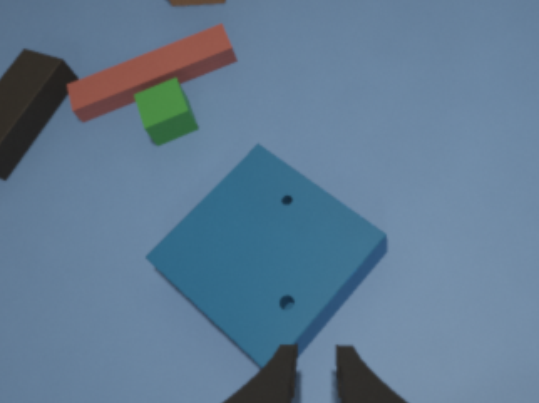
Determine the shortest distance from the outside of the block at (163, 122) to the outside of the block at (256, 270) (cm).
4.9

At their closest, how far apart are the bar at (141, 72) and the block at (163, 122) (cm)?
1.2

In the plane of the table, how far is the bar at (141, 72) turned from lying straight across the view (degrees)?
19

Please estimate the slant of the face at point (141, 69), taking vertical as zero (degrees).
90

